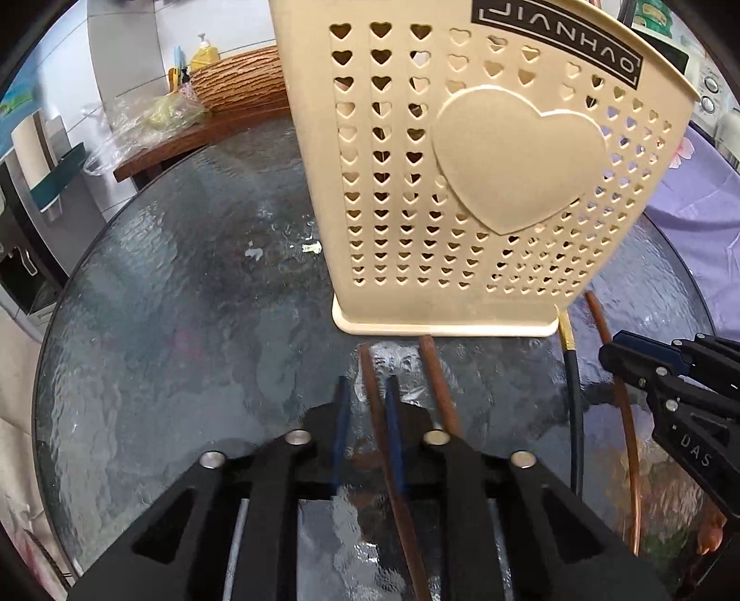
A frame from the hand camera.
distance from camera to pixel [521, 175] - 68 mm
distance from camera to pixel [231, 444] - 116 mm
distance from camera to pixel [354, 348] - 145 mm
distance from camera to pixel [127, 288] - 178 mm
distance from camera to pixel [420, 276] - 114 mm
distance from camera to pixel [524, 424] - 118 mm
